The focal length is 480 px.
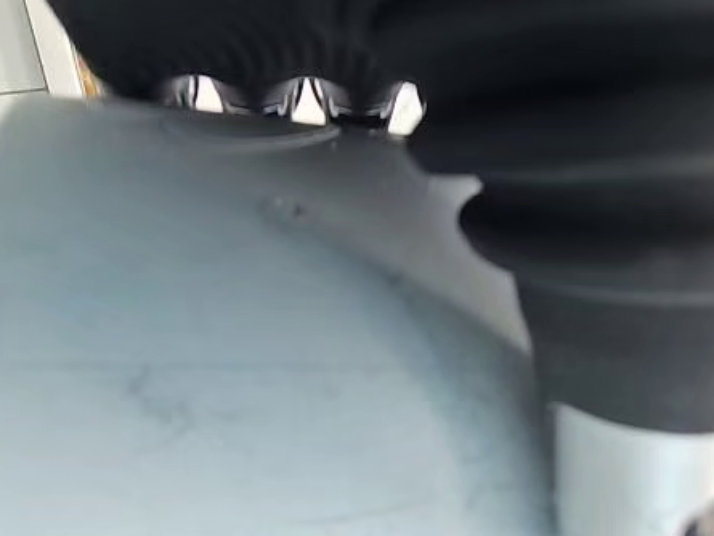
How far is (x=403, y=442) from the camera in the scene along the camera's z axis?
7.2 cm

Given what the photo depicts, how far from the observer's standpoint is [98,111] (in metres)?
0.08

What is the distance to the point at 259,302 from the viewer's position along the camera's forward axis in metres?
0.07

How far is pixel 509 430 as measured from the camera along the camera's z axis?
7.5 cm

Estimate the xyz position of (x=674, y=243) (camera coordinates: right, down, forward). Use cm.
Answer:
(3.2, -0.2, 5.0)

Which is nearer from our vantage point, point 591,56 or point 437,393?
point 591,56

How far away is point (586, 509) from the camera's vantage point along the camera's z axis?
0.07 m

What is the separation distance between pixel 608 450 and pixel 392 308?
35mm

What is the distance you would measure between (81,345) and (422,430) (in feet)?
0.17

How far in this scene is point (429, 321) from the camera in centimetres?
7.2

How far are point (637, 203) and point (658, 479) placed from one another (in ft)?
0.13

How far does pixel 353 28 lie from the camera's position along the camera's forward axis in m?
0.06

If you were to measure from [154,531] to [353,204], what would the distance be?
55mm

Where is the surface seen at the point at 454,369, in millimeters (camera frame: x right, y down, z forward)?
(15, 15, 73)

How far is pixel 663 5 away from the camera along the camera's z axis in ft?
0.14

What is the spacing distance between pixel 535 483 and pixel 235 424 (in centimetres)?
4.8

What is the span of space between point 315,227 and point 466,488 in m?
0.05

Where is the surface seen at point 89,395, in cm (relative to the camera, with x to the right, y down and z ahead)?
(-3.9, 1.9, 6.9)

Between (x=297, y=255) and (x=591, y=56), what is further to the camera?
(x=297, y=255)

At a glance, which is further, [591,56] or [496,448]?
[496,448]

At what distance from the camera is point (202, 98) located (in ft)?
0.52
